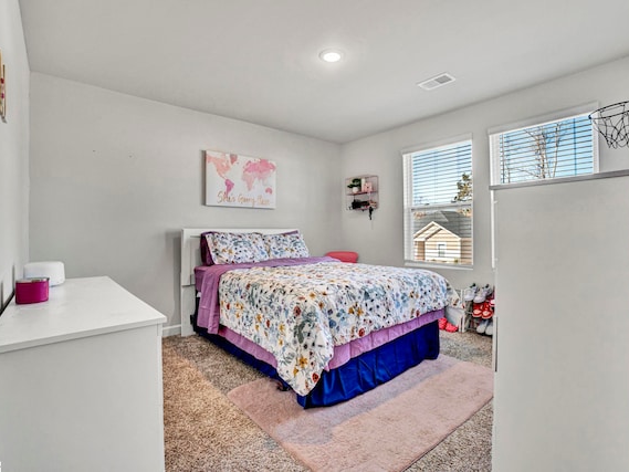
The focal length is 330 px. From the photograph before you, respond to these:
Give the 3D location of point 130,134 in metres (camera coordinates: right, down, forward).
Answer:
(-1.81, -1.01, 3.29)

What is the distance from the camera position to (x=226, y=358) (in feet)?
9.05

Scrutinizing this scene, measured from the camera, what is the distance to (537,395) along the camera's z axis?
103 cm

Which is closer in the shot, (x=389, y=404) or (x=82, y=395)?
(x=82, y=395)

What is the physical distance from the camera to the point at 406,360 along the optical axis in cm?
252

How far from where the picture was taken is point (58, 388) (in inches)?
37.0

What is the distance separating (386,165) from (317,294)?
297 centimetres

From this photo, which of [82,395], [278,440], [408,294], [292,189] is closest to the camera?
[82,395]

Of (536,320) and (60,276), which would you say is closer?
(536,320)

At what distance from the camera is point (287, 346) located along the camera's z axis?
191 cm

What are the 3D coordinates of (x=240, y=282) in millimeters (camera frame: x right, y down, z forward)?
(-571, 361, 2552)

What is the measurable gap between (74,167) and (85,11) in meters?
1.41

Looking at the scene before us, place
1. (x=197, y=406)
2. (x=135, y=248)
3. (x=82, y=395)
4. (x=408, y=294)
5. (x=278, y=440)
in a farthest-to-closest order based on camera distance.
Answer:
(x=135, y=248) → (x=408, y=294) → (x=197, y=406) → (x=278, y=440) → (x=82, y=395)

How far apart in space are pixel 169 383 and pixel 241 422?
2.57ft

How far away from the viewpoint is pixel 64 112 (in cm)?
296

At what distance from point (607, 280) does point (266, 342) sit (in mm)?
1773

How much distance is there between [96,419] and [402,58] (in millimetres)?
2875

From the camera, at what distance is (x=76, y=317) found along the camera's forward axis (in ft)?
3.80

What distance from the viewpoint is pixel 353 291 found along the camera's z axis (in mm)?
2156

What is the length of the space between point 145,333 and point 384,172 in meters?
3.93

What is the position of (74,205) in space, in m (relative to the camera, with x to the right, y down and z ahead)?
(-2.16, -0.28, 3.00)

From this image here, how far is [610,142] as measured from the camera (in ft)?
8.55

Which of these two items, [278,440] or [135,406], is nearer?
[135,406]
